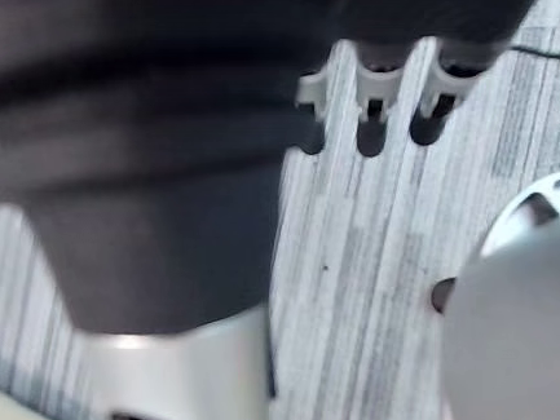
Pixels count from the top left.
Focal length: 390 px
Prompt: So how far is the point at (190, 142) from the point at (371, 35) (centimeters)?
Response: 4.6

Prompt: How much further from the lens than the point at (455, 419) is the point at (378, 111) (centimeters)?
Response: 6.1

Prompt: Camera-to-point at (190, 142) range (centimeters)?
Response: 4.8

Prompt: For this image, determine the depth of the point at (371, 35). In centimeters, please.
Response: 7.5

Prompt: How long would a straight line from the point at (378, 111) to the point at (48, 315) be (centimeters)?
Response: 108.1

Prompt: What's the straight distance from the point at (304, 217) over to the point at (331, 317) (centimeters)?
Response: 18.3

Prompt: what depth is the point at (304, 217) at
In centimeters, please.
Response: 70.3

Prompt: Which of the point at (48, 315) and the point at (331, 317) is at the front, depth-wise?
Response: point at (331, 317)

